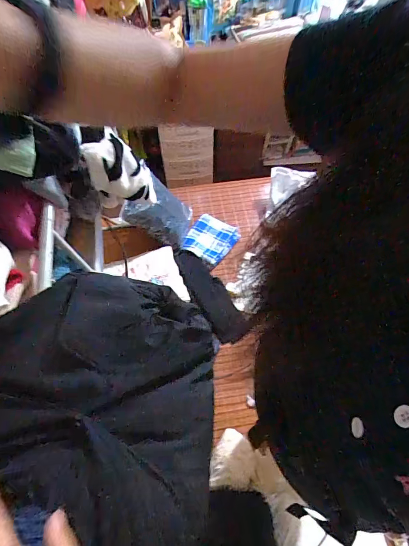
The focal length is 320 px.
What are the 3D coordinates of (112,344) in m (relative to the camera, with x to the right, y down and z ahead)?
(-0.112, 0.088, 0.398)

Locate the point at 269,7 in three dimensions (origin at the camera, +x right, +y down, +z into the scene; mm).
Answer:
(287, -1171, 1432)

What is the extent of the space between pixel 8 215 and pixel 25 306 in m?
0.161

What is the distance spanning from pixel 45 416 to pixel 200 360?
0.201 metres

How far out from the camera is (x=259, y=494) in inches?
44.05

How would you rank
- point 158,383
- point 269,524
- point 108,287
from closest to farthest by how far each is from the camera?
point 158,383 → point 108,287 → point 269,524

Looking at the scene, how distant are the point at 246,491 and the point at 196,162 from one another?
1659mm

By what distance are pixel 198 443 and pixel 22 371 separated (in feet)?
0.729

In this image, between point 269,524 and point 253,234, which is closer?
point 269,524

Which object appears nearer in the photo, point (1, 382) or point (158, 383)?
point (1, 382)

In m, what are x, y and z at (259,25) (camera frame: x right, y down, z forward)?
(0.250, -1.134, 1.487)

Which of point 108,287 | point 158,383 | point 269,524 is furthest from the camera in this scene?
point 269,524

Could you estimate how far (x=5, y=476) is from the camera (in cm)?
31.1

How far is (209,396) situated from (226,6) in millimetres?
1635

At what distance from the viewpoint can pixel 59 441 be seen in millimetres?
331

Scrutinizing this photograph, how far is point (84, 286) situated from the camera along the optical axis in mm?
429

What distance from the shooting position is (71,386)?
1.174ft

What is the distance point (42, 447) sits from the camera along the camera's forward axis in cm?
32.7

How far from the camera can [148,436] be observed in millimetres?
369

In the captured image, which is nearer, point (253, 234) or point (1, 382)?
point (1, 382)

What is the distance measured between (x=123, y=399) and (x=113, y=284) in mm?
160

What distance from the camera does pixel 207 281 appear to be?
152.6cm

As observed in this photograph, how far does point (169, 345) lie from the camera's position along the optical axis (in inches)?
16.70
